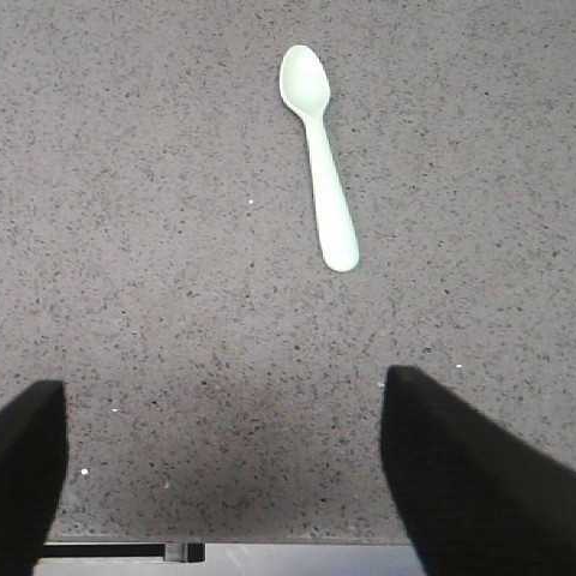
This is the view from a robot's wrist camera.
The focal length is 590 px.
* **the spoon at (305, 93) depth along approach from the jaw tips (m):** 0.30
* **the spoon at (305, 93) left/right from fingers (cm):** 6 to the right
